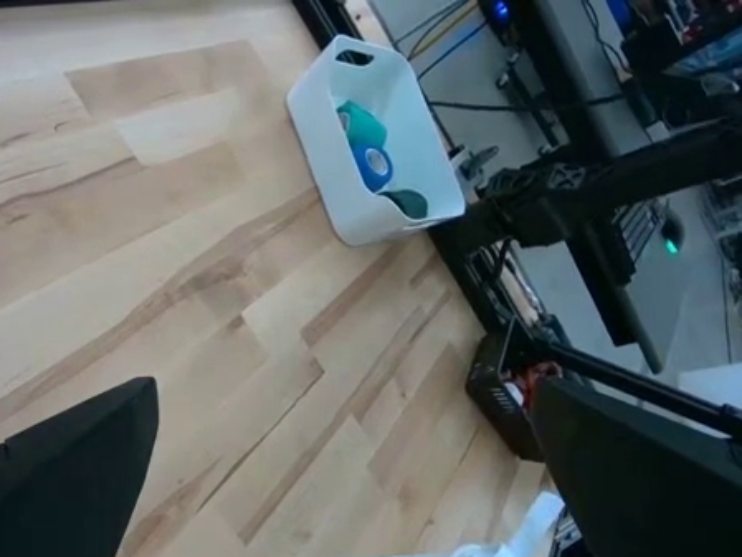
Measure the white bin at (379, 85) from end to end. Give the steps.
Real size ≈ 19.7 cm
Opposite edges: (332, 40), (406, 233)
Apparent size = sqrt((406 - 332)^2 + (233 - 40)^2) = 207 px
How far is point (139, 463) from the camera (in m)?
0.097
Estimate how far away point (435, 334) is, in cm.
59.5
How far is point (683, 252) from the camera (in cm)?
127.4
